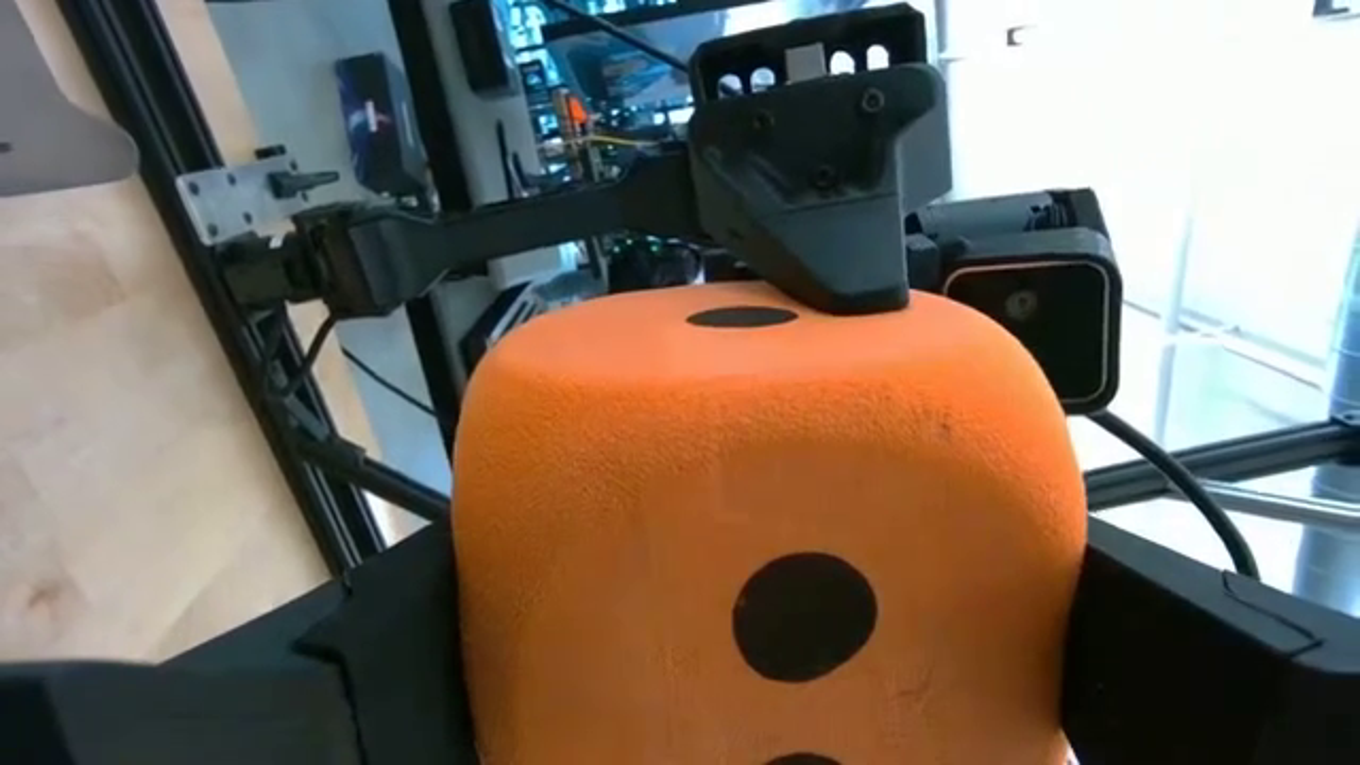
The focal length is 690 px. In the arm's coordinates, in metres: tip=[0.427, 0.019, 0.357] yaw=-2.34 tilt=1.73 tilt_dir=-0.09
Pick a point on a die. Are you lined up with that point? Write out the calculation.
Die: pixel (763, 534)
Where the gripper would land, going straight down: left of the image
Gap right in the image ≈ 0.008 m
Gap up in the image ≈ -0.035 m
Image right, in the arm's axes = (cos(yaw), sin(yaw)) = (cos(-2.34), sin(-2.34)) = (-0.696, -0.718)
Image up, in the arm's axes = (-sin(yaw), cos(yaw)) = (0.718, -0.696)
Move = gap right × image right + gap up × image up = 0.008 × (-0.696, -0.718) + (-0.035) × (0.718, -0.696) = (-0.031, 0.019) m
New position = tip + move = (0.427, 0.019) + (-0.031, 0.019) = (0.396, 0.038) m
Length of the move = √((-0.031)² + 0.019²) = 0.036 m
Lined up (within 0.02 m)? 0.036 ≥ 0.02, so no
